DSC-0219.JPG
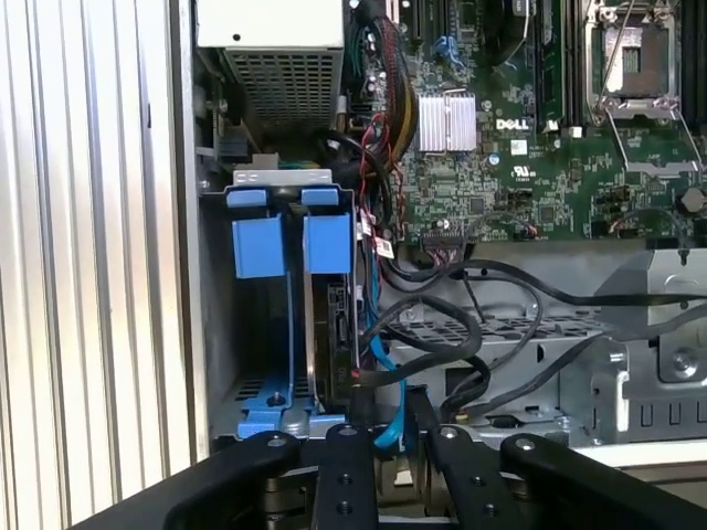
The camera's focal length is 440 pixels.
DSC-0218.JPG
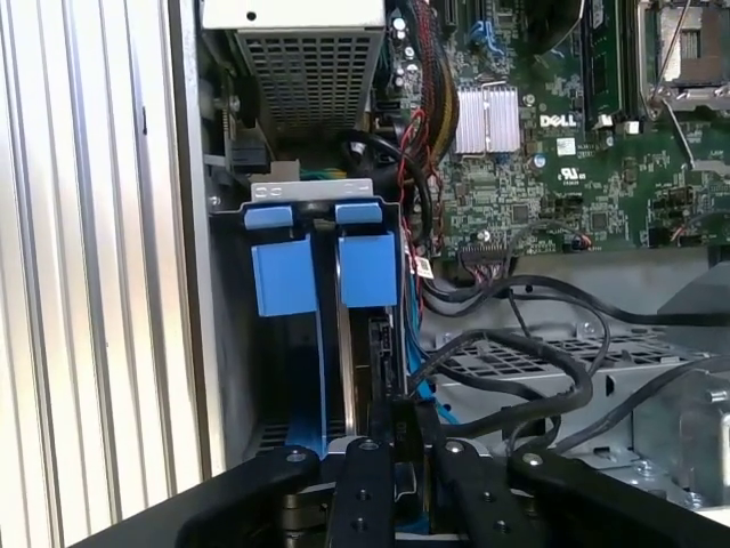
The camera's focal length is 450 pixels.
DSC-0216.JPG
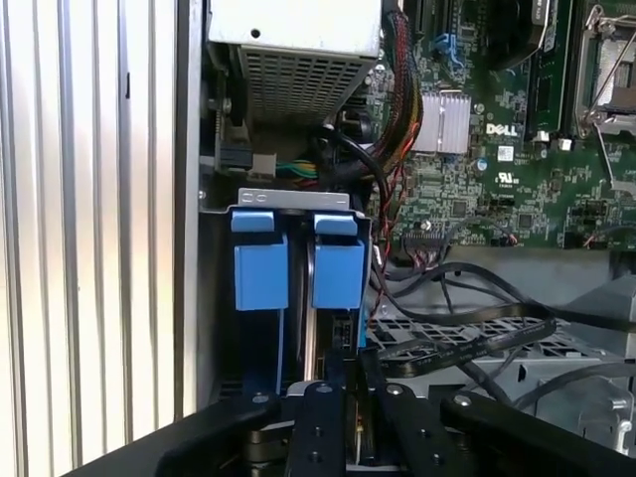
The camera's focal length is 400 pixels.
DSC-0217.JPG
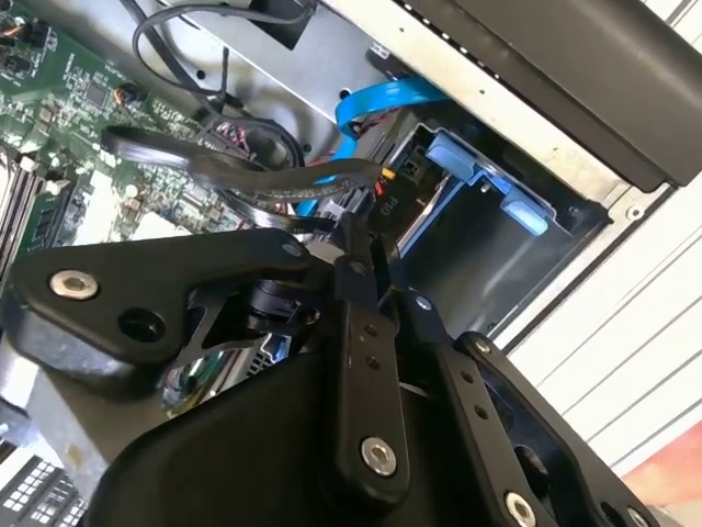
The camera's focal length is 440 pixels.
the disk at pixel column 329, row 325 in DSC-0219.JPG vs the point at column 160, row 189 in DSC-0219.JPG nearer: The disk at pixel column 329, row 325 in DSC-0219.JPG.
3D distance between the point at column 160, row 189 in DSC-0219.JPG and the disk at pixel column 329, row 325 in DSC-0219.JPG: 21.2 centimetres.
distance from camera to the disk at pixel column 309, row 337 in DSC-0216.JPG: 16.8 centimetres.
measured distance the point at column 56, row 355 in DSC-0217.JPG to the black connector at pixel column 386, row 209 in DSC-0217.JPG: 11.4 centimetres.
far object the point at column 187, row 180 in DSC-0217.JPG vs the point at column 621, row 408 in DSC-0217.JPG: The point at column 621, row 408 in DSC-0217.JPG.
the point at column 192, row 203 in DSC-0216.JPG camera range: 13.9 centimetres.
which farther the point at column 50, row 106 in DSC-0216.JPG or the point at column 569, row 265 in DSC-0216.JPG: The point at column 569, row 265 in DSC-0216.JPG.
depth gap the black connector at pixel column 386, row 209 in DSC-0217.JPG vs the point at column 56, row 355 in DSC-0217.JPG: 9.2 centimetres.
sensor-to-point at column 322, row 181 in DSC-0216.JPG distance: 23.4 centimetres.
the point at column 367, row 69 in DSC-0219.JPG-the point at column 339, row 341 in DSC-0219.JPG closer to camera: The point at column 339, row 341 in DSC-0219.JPG.
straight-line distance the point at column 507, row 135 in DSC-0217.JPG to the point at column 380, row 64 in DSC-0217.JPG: 5.4 centimetres.
